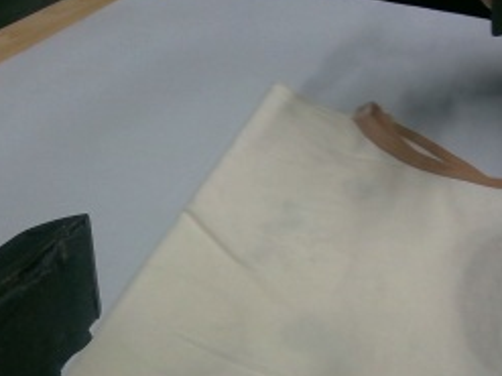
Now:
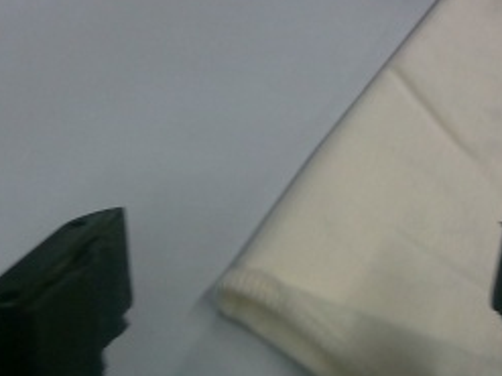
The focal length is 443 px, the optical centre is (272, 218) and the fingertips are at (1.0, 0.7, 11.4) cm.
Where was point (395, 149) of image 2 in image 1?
[182, 274]
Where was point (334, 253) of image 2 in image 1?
[126, 364]
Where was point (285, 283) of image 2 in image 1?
out of view
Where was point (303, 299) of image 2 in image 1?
out of view
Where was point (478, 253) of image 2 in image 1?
[242, 339]
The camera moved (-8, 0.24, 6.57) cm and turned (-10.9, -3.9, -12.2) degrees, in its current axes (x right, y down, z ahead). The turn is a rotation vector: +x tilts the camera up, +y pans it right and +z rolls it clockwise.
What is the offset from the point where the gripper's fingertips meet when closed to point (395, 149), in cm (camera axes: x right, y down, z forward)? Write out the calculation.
In image 1: (182, 274)
Lens distortion: small
Corrected for the turn = (182, 274) rotated by (10.9, 3.9, 12.2) degrees = (212, 173)
Parallax in x = 212 - 395 = -183 px
Pixels from centre = 212 - 272 = -60 px
Depth = (focal length × move right - pixels from centre × move ahead) / parallax = (443 × (-8) - (-60) × 6.57) / (-183) = (-3544 - (-394.2)) / (-183) = -3149.8 / (-183) = 17.2 cm
Right of the camera = (x - centre x) × depth / focal length = (395 - 272) × 17.2 / 443 = 4.8 cm
Down from the camera = (y - centre y) × depth / focal length = (149 - 218) × 17.2 / 443 = -2.7 cm
Offset = (right, down, depth) - fingertips = (4.8, -2.7, 17.2) - (1.0, 0.7, 11.4) = (3.8, -3.4, 5.8) cm
If I closed now, would that point be between the fingertips? no
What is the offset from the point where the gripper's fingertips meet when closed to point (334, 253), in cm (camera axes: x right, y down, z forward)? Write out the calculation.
In image 1: (126, 364)
Lens distortion: small
Corrected for the turn = (126, 364) rotated by (10.9, 3.9, 12.2) degrees = (146, 245)
Parallax in x = 146 - 334 = -188 px
Pixels from centre = 146 - 272 = -126 px
Depth = (focal length × move right - pixels from centre × move ahead) / parallax = (443 × (-8) - (-126) × 6.57) / (-188) = (-3544 - (-827.82)) / (-188) = -2716.18 / (-188) = 14.4 cm
Right of the camera = (x - centre x) × depth / focal length = (334 - 272) × 14.4 / 443 = 2.0 cm
Down from the camera = (y - centre y) × depth / focal length = (253 - 218) × 14.4 / 443 = 1.1 cm
Offset = (right, down, depth) - fingertips = (2.0, 1.1, 14.4) - (1.0, 0.7, 11.4) = (1.0, 0.4, 3.0) cm
If I closed now, would that point be between the fingertips? no
